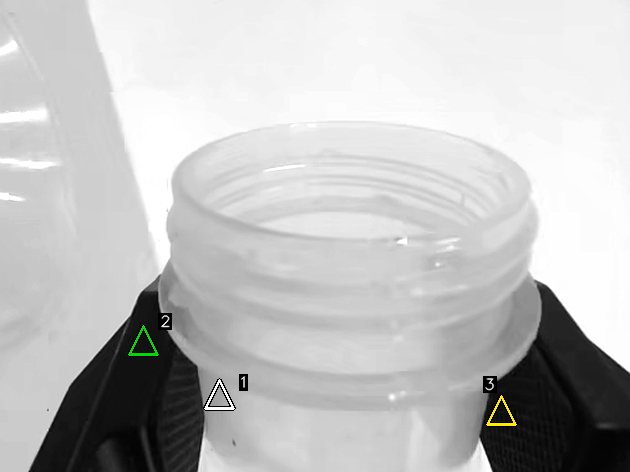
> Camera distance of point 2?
It's about 65 mm away.
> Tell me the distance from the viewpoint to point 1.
Point 1 sits about 69 mm away.
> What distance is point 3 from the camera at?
Roughly 76 mm.
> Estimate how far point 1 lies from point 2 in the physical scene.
Straight line: 13 mm.
